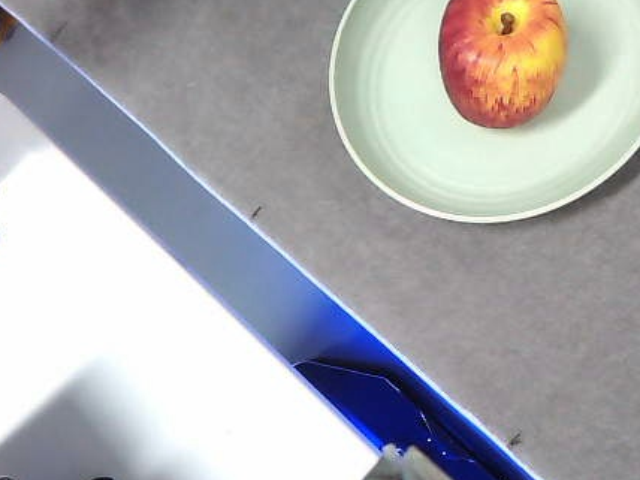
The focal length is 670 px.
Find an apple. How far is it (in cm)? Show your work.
Location: (501, 29)
Edges: (440, 56), (565, 56)
Size in pixels = 565 − 440 = 125 px
Real size ≈ 6.7 cm
Depth = focal length × real size / size in pixels = 670 × 6.7 / 125 = 35.9 cm
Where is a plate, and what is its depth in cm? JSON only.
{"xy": [452, 169], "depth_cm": 41.4}
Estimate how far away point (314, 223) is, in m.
0.431
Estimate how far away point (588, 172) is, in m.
0.383
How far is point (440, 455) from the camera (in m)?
1.025
